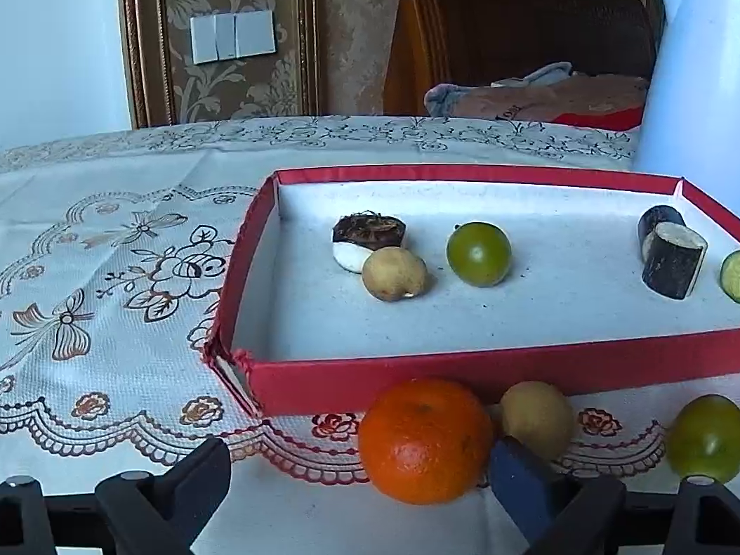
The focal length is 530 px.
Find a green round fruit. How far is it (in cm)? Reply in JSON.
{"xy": [477, 247], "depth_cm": 26.3}
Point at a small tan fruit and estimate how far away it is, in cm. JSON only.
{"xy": [539, 416], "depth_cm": 17.2}
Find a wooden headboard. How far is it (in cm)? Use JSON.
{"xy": [480, 16], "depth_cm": 119.2}
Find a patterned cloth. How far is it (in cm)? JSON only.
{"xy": [20, 314], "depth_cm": 26.1}
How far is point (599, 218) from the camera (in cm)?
34.8
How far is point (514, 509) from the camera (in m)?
0.114
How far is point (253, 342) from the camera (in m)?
0.223
